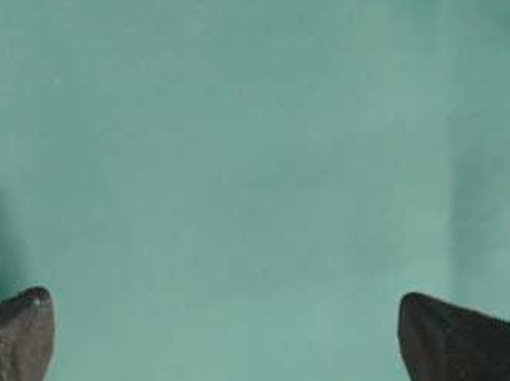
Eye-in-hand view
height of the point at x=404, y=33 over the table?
0.0 inches
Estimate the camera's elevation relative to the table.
13.6 inches
